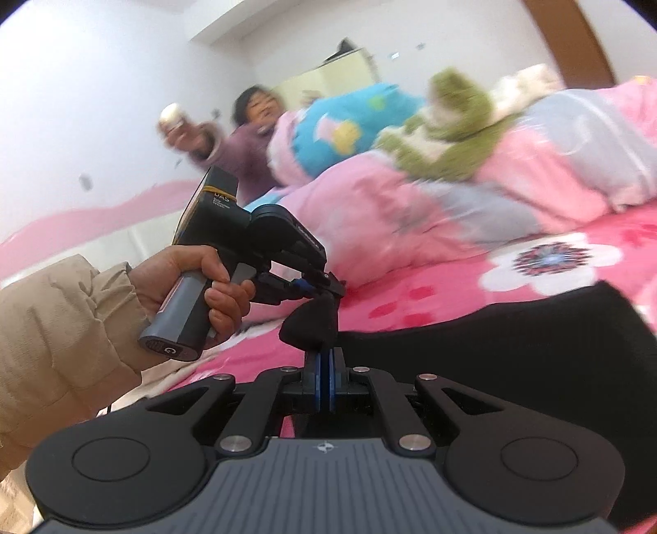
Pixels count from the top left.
Query: Is it more than 100 cm from the camera to point [434, 151]? Yes or no?
Result: No.
Query: How far is the black cloth at pixel [493, 329] from where the picture was taken in centimetres? Leave out the unit.
Result: 28.7
Query: please estimate depth for point [400, 408]
(in centimetres) Leave out the unit.
Result: 7.0
Query: distance from point [507, 152] to the black cloth at pixel [493, 329] in centimetres? Leave out the unit.
Result: 33.3
Query: What's the depth to point [473, 107] in centimetres? Leave out the unit.
Result: 40.7
Query: Camera-to-point [507, 152] range in centimetres? Leave out the unit.
Result: 42.6
Query: the depth at point [143, 109] in centimetres? Leave out the unit.
Result: 129.8
Query: What distance is point [272, 292] from the camera at in centimetres? Leave out the unit.
Result: 29.5
